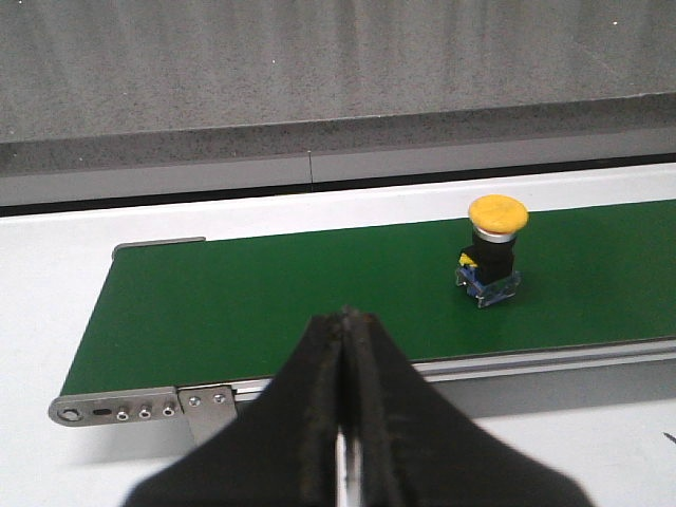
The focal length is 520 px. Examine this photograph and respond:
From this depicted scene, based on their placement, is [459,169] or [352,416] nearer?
[352,416]

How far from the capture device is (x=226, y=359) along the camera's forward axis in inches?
13.70

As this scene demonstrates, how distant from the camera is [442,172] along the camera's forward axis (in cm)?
65.1

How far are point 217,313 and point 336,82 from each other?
315mm

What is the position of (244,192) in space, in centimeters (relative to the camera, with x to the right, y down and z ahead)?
(-11.6, -4.5, 63.7)

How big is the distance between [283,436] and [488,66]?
1.934ft

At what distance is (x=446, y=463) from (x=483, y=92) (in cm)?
59.3

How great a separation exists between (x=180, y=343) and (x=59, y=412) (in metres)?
0.08

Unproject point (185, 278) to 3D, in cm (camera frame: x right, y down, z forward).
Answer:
(-12.3, 3.9, 41.7)

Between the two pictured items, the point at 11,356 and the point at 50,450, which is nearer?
the point at 50,450

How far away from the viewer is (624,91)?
24.51 inches

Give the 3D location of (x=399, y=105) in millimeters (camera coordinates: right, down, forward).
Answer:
(72, -145, 604)

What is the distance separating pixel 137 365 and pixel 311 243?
0.17m

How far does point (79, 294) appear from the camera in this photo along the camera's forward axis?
49.9 cm

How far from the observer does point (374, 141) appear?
0.62m

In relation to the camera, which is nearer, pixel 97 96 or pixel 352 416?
pixel 352 416

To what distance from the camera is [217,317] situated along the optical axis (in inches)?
14.98

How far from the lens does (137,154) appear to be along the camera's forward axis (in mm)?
593

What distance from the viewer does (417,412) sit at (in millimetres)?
77

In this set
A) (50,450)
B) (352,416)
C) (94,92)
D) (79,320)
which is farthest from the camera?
(94,92)

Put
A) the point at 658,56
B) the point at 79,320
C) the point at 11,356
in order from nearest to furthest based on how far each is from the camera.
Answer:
the point at 11,356, the point at 79,320, the point at 658,56

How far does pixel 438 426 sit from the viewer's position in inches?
2.89

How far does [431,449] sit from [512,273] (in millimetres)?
326
